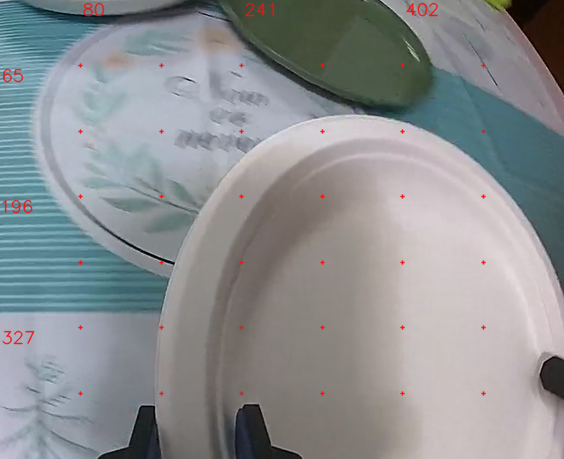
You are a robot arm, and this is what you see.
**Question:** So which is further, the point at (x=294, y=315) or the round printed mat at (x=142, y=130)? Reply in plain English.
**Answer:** The round printed mat at (x=142, y=130), I'd say.

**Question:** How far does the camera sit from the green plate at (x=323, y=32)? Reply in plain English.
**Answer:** Approximately 29.8 centimetres.

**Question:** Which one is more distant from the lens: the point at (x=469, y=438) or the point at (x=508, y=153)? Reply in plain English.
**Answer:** The farther one is the point at (x=508, y=153).

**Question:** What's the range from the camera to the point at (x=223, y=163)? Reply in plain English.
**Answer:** I'd estimate 21.5 centimetres.

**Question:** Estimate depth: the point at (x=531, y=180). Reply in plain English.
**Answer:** It's roughly 35.1 centimetres from the lens.

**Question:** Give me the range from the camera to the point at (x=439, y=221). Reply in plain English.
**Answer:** The camera is 19.4 centimetres from the point at (x=439, y=221).

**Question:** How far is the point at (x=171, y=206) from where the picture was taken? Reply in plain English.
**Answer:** Approximately 19.3 centimetres.

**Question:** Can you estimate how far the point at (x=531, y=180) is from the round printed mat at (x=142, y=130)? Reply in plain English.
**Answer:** Looks like 35.0 centimetres.

